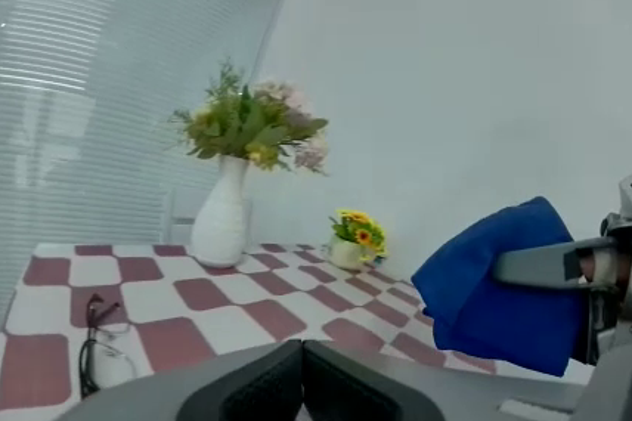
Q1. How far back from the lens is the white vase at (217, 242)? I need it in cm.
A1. approx. 37.6 cm

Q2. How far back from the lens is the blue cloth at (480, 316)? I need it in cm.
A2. approx. 16.0 cm

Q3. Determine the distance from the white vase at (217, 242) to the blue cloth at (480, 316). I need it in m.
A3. approx. 0.378 m

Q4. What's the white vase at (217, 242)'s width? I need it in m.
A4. approx. 0.081 m

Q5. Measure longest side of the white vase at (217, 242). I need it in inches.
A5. approx. 6.2 in

